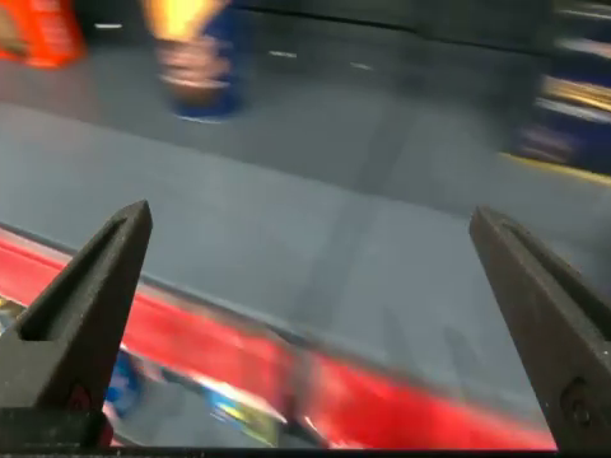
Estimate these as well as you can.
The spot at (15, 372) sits 66 millimetres from the camera.
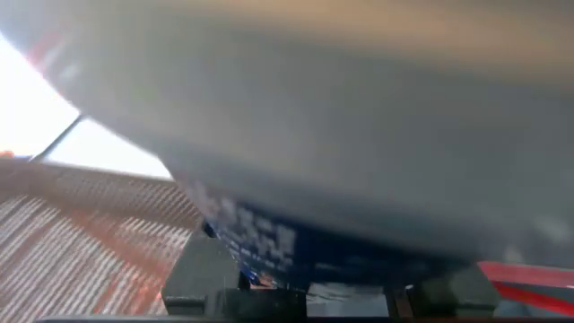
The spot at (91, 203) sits 431 millimetres from the camera.
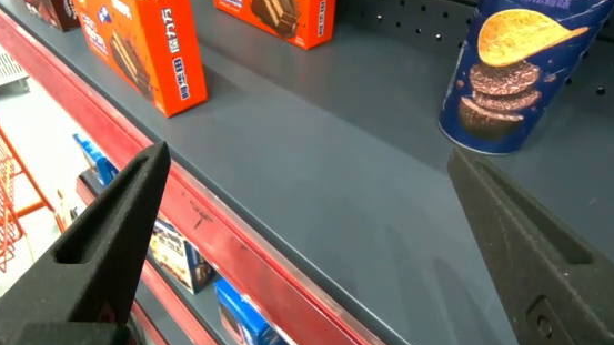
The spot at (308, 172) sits 284 millimetres from the camera.
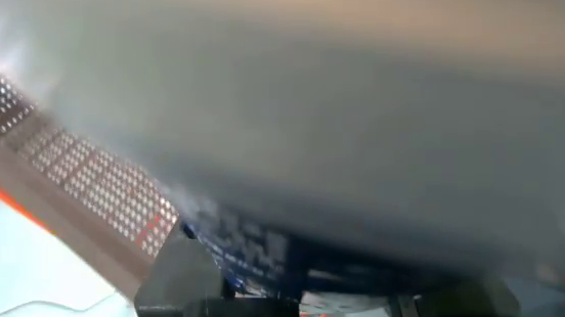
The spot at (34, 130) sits 482 millimetres from the camera.
